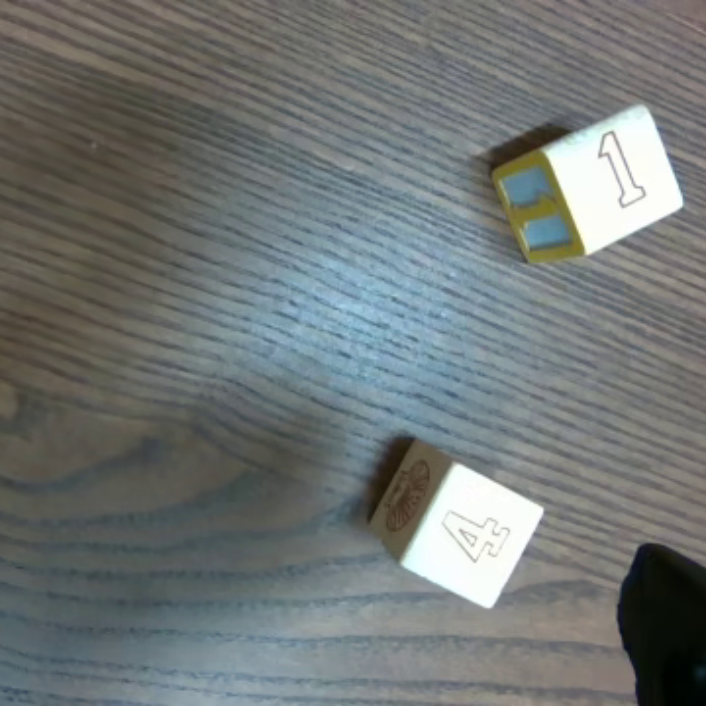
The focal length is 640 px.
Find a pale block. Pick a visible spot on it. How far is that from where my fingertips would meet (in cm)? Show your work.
Where the fingertips would meet: at (275, 581), depth ≈ 9.5 cm
Pale block: at (455, 522), depth ≈ 16.2 cm
Forward = object depth − fingertip depth = 16.2 − 9.5 = 6.7 cm
Right of the fingertips ≈ 4.5 cm
Down from the fingertips ≈ 0.9 cm
Distance = √(forward² + right² + down²) = √(6.7² + 4.5² + 0.9²) = 8.1 cm
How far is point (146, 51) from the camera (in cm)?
17.3
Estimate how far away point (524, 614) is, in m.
0.200
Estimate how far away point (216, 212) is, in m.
0.178
